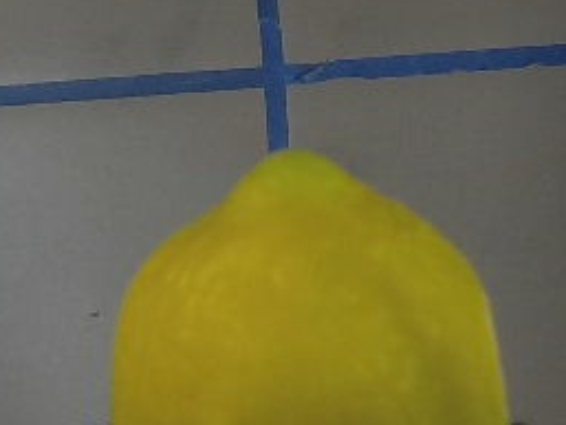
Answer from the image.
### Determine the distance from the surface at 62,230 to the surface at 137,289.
about 355 mm

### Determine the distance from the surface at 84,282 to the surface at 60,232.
about 27 mm

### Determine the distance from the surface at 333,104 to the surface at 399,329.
about 355 mm

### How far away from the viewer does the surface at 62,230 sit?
about 489 mm

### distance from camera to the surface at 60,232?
about 489 mm

